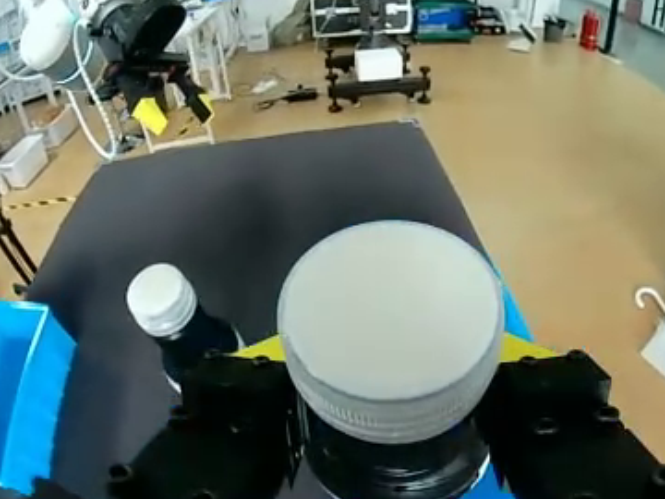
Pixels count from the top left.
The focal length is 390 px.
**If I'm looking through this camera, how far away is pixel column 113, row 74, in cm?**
35.5 cm.

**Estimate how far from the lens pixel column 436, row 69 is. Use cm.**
284.8 cm.

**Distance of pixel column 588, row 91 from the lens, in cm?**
238.9 cm.

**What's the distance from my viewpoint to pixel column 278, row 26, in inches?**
140.1 in.

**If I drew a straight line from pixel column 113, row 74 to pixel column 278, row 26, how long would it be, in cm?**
383.5 cm.

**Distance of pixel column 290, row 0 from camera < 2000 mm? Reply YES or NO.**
NO.

